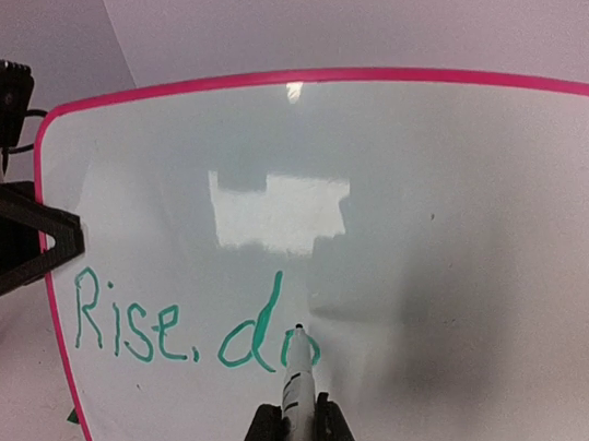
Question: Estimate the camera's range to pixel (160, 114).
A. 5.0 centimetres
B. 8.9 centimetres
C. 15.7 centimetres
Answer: C. 15.7 centimetres

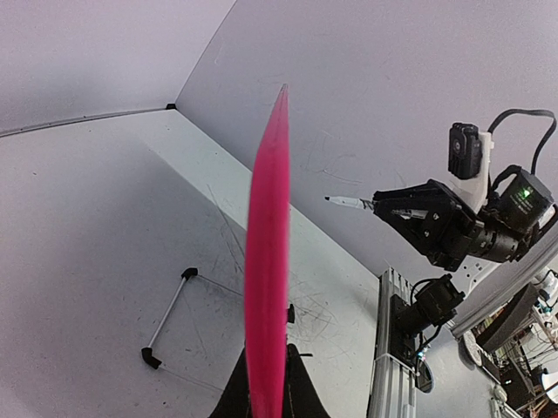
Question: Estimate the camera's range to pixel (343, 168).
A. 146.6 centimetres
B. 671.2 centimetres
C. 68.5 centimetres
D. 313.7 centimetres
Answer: C. 68.5 centimetres

